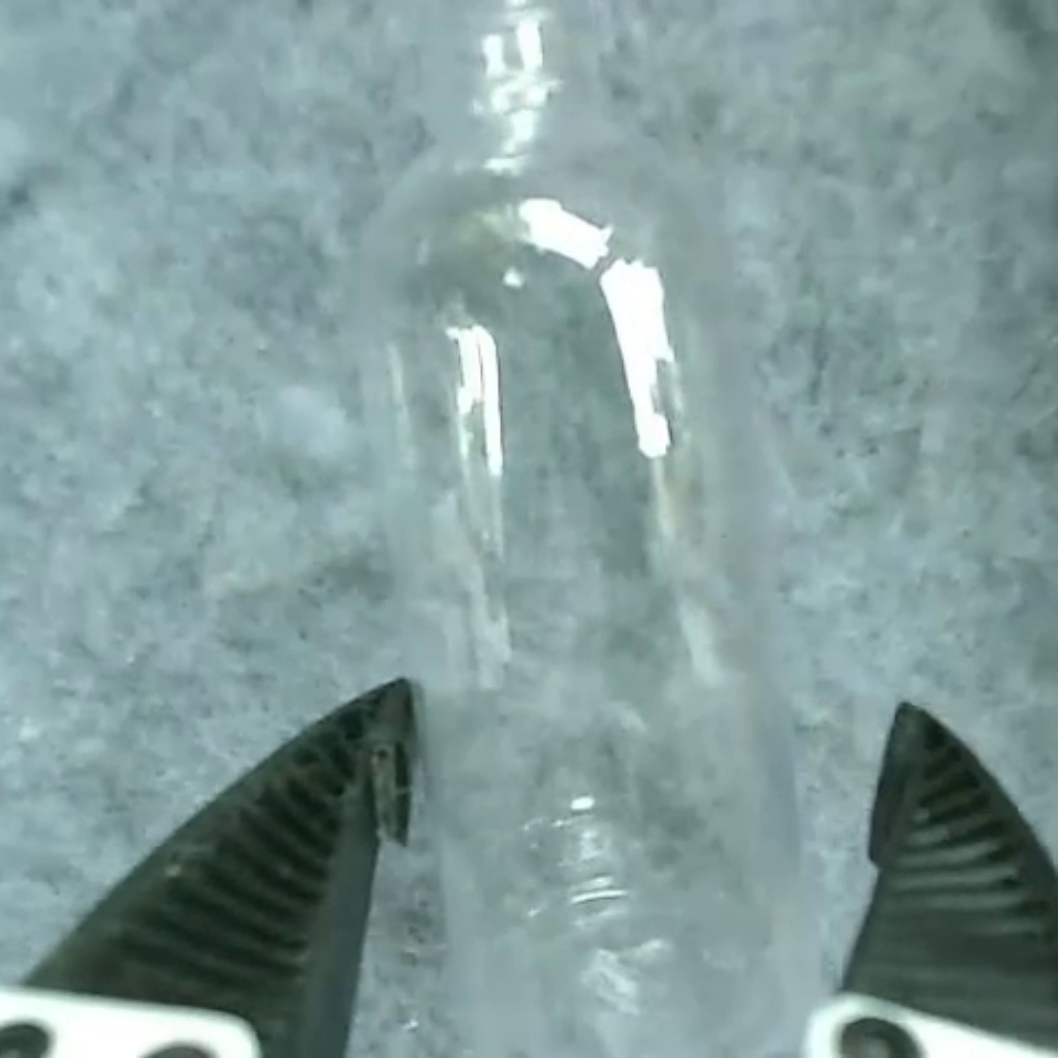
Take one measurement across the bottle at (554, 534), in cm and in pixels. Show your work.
Actual span ≈ 4.9 cm
Opposite edges: (396, 553), (764, 511)
Apparent span = √((764 − 396)² + (553 − 511)²) = 370 px
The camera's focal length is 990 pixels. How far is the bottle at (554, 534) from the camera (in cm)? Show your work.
Distance = focal length × actual span ÷ apparent span = 990 × 4.9 ÷ 370 = 13.1 cm
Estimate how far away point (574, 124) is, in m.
0.126
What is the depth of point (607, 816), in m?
0.129
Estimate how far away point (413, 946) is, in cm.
13.4
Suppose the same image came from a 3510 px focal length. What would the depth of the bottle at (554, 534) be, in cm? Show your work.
Distance = focal length × actual span ÷ apparent span = 3510 × 4.9 ÷ 370 = 46.5 cm
